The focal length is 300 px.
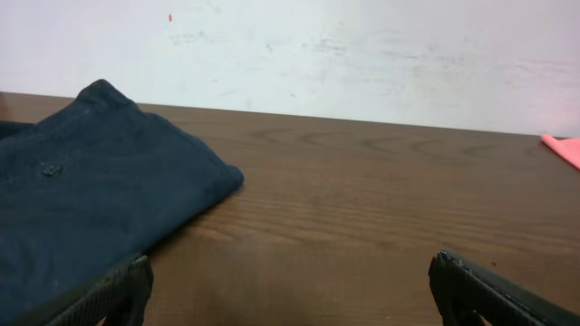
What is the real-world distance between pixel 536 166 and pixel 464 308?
1.962 ft

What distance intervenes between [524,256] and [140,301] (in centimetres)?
40.7

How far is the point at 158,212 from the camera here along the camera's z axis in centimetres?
27.3

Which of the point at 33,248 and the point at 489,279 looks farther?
the point at 33,248

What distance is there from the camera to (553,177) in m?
0.500

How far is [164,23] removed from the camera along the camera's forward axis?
0.529 meters

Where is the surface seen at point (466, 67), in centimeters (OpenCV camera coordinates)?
(34.0, -18.8, 56.9)

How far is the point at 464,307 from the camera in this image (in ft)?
0.268

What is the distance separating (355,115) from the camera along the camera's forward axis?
24.44 inches

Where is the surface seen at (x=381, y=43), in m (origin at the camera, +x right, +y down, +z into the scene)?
(0.166, -0.224, 0.547)

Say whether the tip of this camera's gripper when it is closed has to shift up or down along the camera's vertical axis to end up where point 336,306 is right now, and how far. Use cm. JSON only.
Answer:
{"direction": "down", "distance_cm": 9.5}

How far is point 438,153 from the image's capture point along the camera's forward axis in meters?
0.535

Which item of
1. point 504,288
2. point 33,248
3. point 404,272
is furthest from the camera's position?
point 404,272

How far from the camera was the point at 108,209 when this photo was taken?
10.01 inches

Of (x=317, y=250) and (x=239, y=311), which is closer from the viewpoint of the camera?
(x=239, y=311)

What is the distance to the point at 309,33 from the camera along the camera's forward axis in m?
0.537

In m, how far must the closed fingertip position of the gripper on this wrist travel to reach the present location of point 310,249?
0.231

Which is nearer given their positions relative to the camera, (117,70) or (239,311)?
(239,311)

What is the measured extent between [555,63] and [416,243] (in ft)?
1.707

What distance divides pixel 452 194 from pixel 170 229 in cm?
38.3

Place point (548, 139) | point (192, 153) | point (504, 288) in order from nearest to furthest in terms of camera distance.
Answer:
point (504, 288), point (192, 153), point (548, 139)

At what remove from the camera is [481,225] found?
0.379 m

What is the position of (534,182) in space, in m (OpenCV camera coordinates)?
(0.399, 0.031, 0.480)

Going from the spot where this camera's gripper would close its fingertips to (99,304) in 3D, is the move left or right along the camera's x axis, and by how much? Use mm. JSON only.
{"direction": "left", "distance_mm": 45}

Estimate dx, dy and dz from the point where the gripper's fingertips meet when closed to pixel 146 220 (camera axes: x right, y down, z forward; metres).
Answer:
(-0.129, 0.017, 0.167)

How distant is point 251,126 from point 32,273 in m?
0.399

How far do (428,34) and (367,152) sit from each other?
251 millimetres
